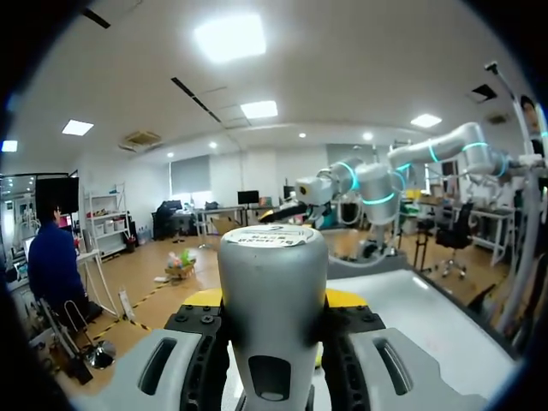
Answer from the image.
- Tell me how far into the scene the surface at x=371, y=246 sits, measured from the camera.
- It's roughly 2.148 m from the lens.
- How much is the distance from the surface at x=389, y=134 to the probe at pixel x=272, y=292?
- They're about 5.249 m apart.
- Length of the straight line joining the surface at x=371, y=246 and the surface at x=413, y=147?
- About 1.872 m apart.
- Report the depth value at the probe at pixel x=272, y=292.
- About 0.069 m.
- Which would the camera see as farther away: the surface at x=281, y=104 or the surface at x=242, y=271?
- That would be the surface at x=281, y=104.
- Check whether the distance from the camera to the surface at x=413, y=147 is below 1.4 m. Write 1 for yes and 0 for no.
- 1
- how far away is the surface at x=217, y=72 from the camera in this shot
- Looks like 1.643 m.
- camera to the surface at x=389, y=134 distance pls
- It's 3.870 m away.
